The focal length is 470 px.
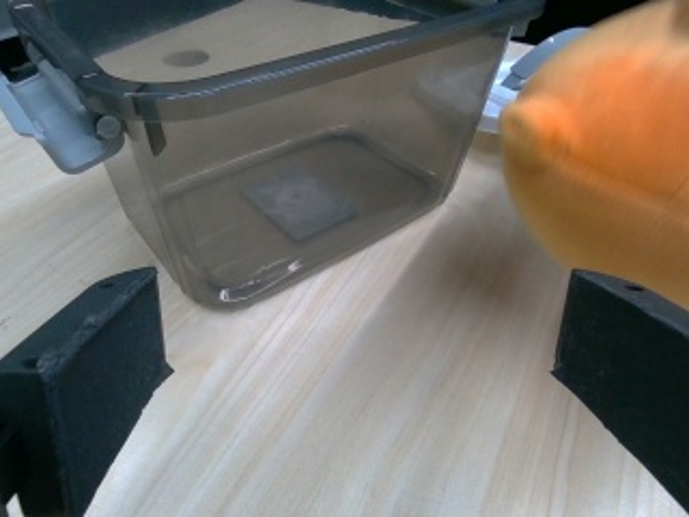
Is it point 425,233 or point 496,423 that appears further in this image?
point 425,233

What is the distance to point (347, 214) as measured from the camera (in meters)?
0.253

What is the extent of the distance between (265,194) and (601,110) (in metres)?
0.130

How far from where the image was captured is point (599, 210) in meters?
0.158

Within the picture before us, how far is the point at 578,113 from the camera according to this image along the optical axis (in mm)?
153

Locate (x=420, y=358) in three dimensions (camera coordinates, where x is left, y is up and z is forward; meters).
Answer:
(-0.037, -0.049, 0.232)

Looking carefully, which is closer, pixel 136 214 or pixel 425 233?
pixel 136 214

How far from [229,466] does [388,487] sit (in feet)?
0.213

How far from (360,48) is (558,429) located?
181 mm

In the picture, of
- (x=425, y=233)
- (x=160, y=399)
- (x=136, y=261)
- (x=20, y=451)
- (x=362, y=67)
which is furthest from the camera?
(x=425, y=233)

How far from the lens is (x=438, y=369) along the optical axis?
22.8 centimetres

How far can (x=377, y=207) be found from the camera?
0.268 meters

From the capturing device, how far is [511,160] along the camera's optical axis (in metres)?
0.171

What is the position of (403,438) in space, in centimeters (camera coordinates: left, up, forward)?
(-2.5, -7.7, 20.2)

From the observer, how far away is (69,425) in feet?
0.203

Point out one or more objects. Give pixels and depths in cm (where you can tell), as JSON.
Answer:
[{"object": "toy", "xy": [662, 162], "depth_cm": 14.3}, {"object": "clear brownish tub", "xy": [293, 141]}]

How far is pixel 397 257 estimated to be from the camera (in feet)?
0.933

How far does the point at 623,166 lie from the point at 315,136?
4.54 inches
